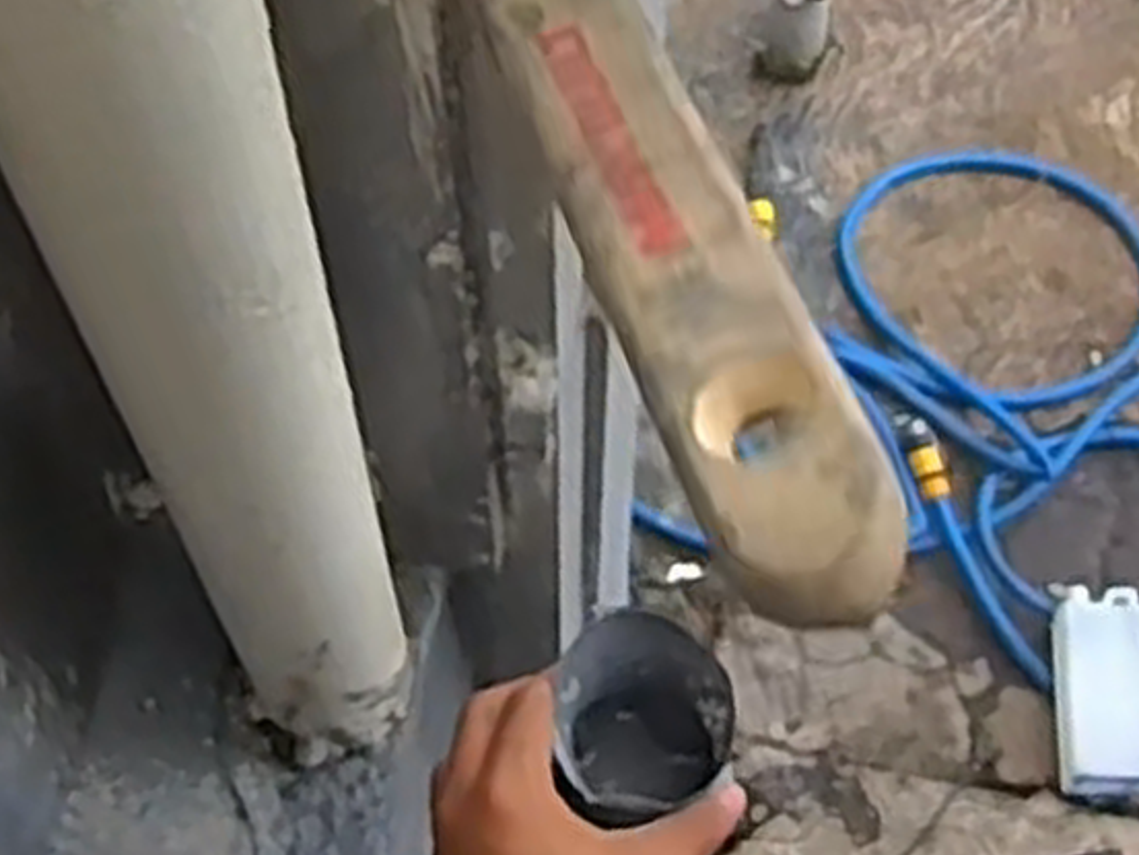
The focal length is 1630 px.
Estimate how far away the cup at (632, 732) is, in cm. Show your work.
Opposite edges: (635, 607), (635, 828)
Real span ≈ 8.6 cm
Apparent span = 828 - 607 = 221 px
Distance = focal length * real span / apparent span = 1630 * 8.6 / 221 = 63.4 cm
